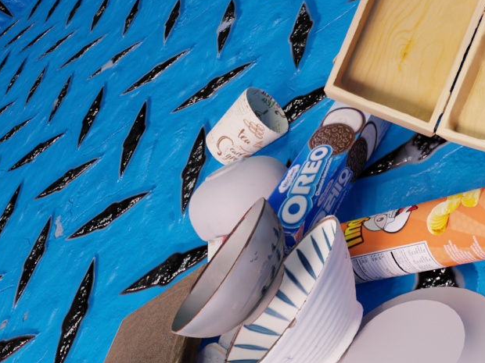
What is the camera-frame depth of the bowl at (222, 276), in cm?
66.1
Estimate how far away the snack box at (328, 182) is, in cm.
80.1
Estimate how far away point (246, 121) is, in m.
0.988
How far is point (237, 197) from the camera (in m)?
0.841
